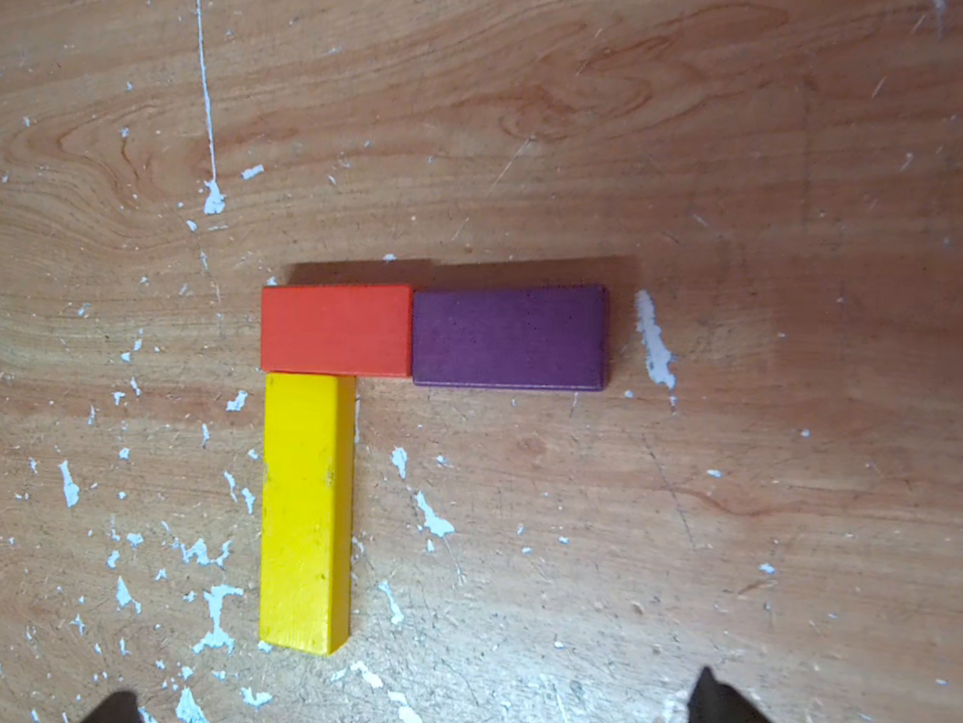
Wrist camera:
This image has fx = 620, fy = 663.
**Someone faces the lens and wants the yellow block at pixel [306, 493]. Starting from the purple block at pixel [489, 336], which way should they reach, their right or left?**
Right

**For the shortest reach from an image edge to the yellow block at pixel [306, 493], should the arm enter from the left or right edge?**
Left

**If you numbered the purple block at pixel [489, 336] and the red block at pixel [331, 329] from right to left, which would get number 1: the red block at pixel [331, 329] or the purple block at pixel [489, 336]?**
The purple block

**Suppose the planner flips the frame vertically. Which side, right or left, holds the red block at pixel [331, 329]?**
Left

